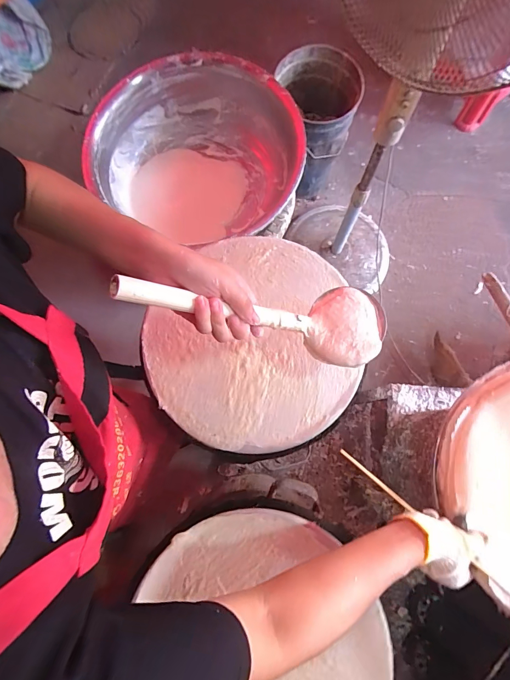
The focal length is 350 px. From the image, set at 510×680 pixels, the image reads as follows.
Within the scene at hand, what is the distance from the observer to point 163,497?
1250 millimetres

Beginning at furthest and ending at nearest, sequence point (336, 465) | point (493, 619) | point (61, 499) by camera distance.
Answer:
point (336, 465)
point (493, 619)
point (61, 499)

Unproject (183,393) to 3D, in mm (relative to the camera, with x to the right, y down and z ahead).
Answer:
(-117, 88, 586)

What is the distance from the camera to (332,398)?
58.1 cm

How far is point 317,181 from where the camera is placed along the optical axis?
1.539 meters

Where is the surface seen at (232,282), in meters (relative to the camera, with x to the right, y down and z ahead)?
(-0.022, -0.055, 0.339)

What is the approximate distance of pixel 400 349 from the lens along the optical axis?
150.0 centimetres

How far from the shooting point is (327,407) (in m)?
0.578

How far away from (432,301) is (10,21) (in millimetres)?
2341

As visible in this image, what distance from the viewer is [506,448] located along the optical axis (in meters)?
0.530

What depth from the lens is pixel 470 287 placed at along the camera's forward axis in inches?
60.58

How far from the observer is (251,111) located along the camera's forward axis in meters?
0.947

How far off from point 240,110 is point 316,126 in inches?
13.64

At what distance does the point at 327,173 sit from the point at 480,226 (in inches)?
29.24

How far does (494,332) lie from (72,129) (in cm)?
211.6

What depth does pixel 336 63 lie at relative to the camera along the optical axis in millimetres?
1242

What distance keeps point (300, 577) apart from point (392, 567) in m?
0.111

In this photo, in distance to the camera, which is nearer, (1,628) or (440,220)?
(1,628)

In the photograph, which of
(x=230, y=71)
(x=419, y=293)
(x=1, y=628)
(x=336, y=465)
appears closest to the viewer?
(x=1, y=628)

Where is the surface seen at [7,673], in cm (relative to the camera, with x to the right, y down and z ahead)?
(-11.8, 15.9, 16.9)

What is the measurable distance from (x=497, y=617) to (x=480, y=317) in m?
1.026

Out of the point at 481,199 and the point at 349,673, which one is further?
the point at 481,199

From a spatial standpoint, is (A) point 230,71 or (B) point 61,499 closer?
(B) point 61,499
